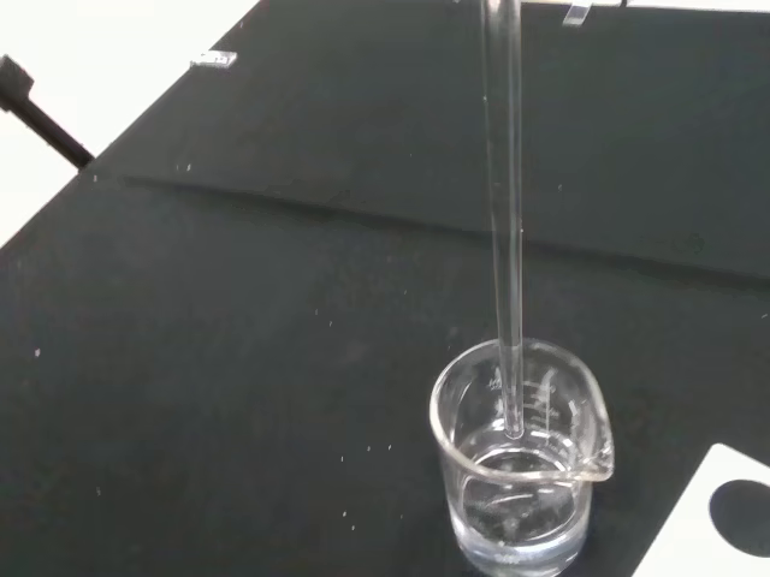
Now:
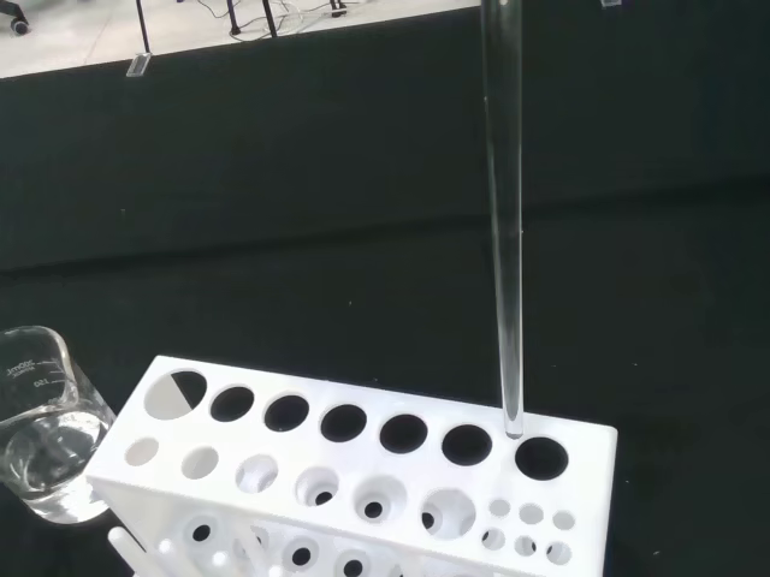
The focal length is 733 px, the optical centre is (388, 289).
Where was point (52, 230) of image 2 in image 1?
[475, 195]
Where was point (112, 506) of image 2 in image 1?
out of view
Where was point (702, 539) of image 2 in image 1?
out of view
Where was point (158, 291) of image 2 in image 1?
[604, 307]
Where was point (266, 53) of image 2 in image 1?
[737, 36]
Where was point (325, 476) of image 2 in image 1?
out of view
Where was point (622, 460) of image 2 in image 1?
out of view
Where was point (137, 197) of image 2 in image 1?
[576, 181]
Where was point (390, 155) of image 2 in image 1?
out of view
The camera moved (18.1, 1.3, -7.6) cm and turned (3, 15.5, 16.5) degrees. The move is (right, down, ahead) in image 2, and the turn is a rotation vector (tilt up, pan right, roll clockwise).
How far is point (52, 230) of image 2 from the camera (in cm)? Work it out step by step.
Match in image 1: (475, 195)
Lens distortion: small
Corrected for the turn = (475, 195) rotated by (-3, -15.5, -16.5) degrees = (253, 241)
Shift in x = 253 - 52 = 201 px
Pixels from centre = 253 - 388 = -135 px
Depth = (focal length × move right - pixels from centre × move ahead) / shift = (733 × 18.1 - (-135) × (-7.6)) / 201 = (13267.3 - 1026) / 201 = 12241.3 / 201 = 60.9 cm
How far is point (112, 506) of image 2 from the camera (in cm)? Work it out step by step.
Match in image 1: out of view, so can't triangulate
Depth ≈ 36.3 cm
